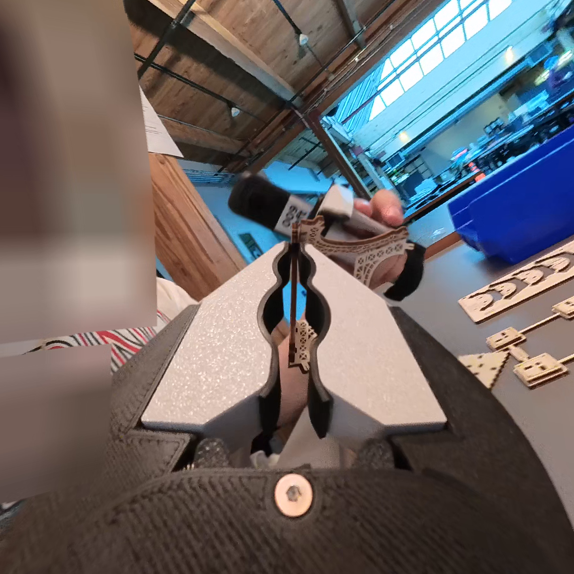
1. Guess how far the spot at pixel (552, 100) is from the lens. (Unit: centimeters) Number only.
422.5
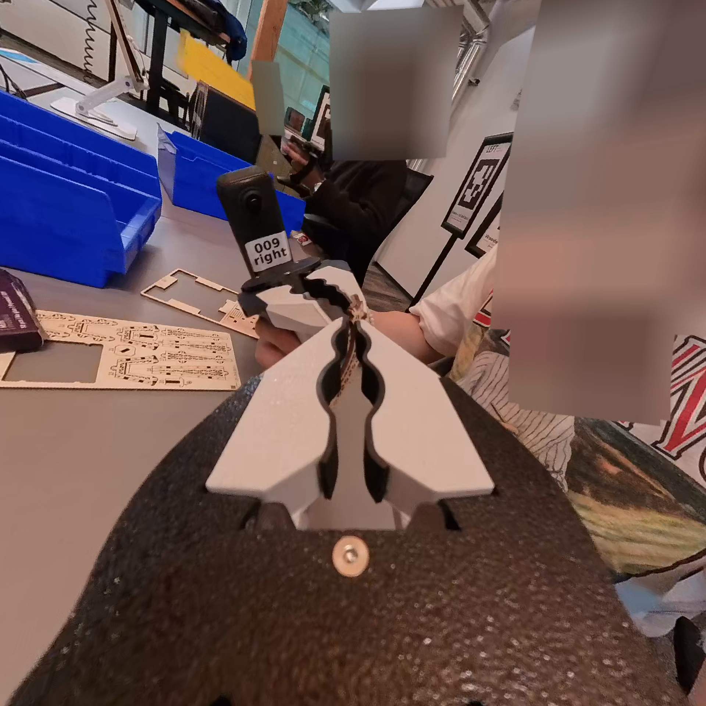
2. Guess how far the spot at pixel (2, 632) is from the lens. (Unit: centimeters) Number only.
12.5
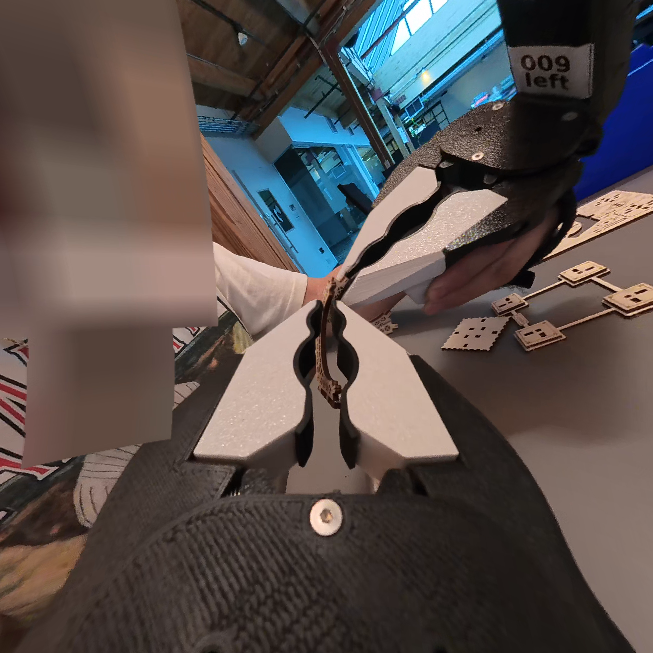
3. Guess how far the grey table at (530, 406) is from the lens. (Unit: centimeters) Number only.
17.0
